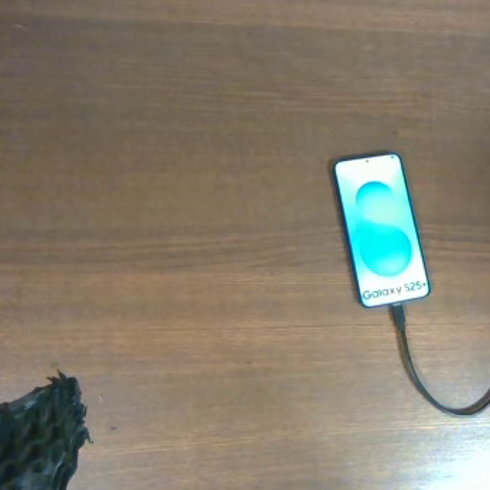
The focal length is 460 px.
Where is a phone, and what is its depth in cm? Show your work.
Location: (372, 182)
Edge pixels: (364, 157), (397, 303)
Span in pixels = sqrt((397 - 364)^2 + (303 - 157)^2) = 150 px
Real span: about 16.0 cm
Distance = focal length * real span / span in pixels = 460 * 16.0 / 150 = 49.1 cm
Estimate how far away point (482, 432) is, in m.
0.469
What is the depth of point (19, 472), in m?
0.076
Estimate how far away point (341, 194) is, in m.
0.487
